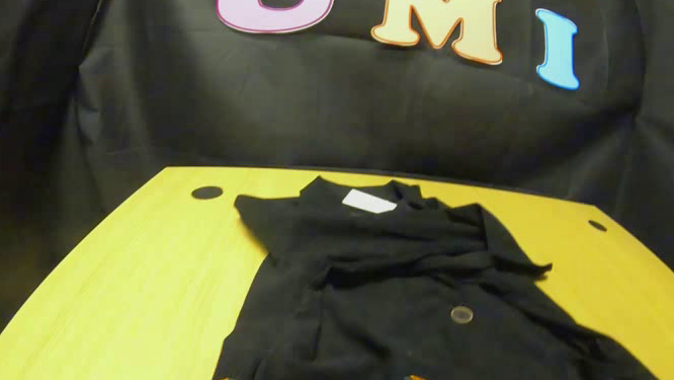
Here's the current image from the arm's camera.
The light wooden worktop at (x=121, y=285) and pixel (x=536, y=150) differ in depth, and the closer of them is the light wooden worktop at (x=121, y=285).
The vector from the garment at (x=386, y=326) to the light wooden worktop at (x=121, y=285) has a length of 9 inches.
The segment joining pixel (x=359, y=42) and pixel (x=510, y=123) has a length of 17 inches.
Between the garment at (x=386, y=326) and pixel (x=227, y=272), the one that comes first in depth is the garment at (x=386, y=326).
